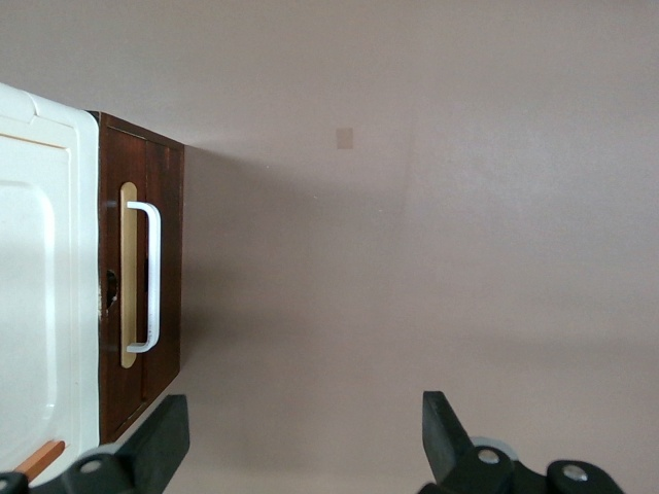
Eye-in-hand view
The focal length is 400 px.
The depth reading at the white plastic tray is 32.4 centimetres.
